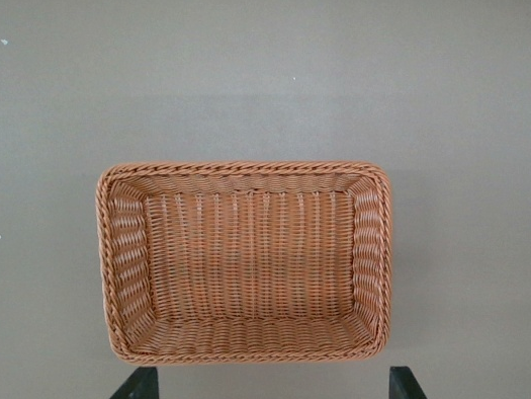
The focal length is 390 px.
Projected onto the approach axis, the distance from the fingertips to the brown basket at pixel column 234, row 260 comes to 35.1 centimetres.
For the fingers to line up with the brown basket, the hand should shift 7.6 centimetres to the left.
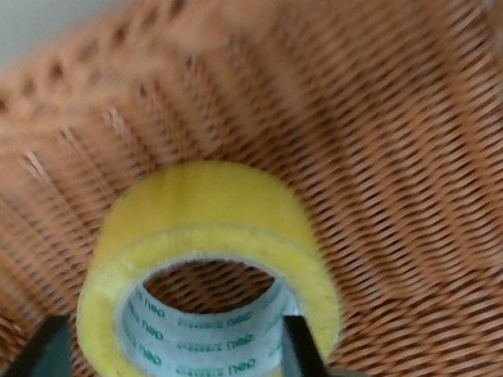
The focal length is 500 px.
Projected onto the approach axis, the distance from the fingertips to the brown basket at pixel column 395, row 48 comes to 5.8 centimetres.
For the fingers to line up with the brown basket, the hand should shift 9.2 centimetres to the right.
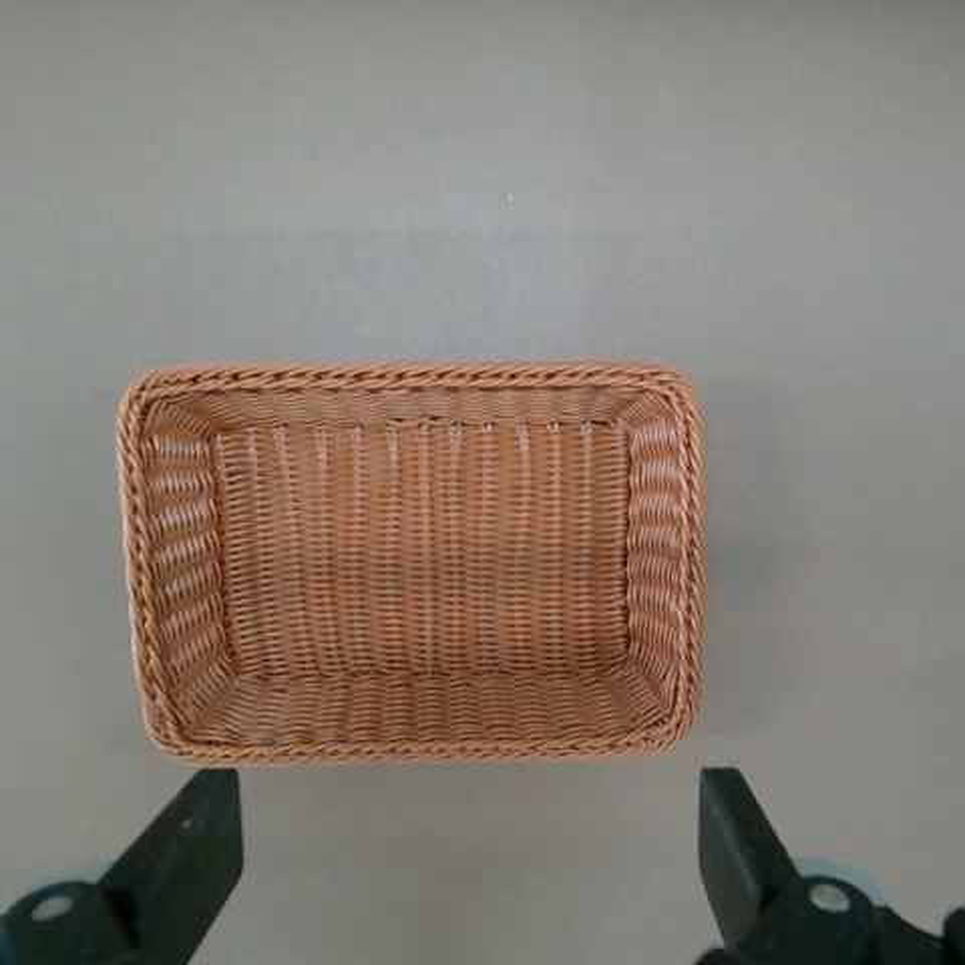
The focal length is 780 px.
Projected onto the approach axis, the distance from the fingertips to the brown basket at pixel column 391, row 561 comes to 35.2 centimetres.
For the fingers to line up with the brown basket, the hand should shift 7.6 centimetres to the left.
